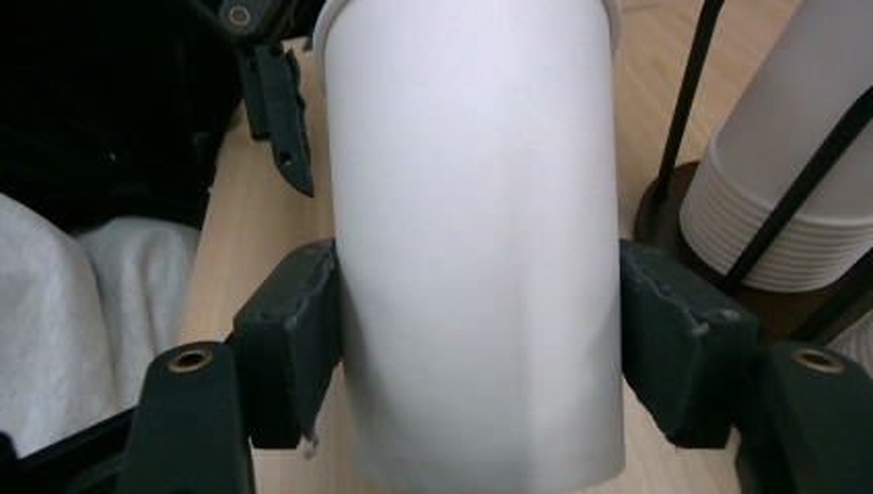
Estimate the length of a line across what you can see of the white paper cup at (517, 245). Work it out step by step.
True size ≈ 5.4 cm
Endpoints: (337, 248), (617, 244)
Size in the image = √((617 - 337)² + (248 - 244)²) = 280 px
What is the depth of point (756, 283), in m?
0.205
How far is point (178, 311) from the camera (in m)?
0.261
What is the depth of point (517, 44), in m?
0.073
